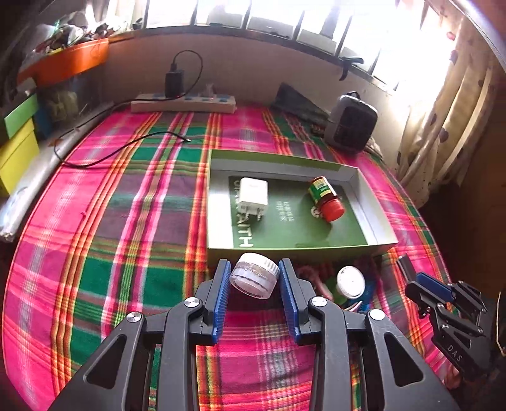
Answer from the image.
- Would the lens need a shorter focus distance for the white charger near x=253, y=193 than for the small jar near x=255, y=275?
= no
- When rendering a z-buffer whose values increase with distance from the camera, which has the larger value, the small jar near x=255, y=275 or the white charger near x=253, y=193?
= the white charger
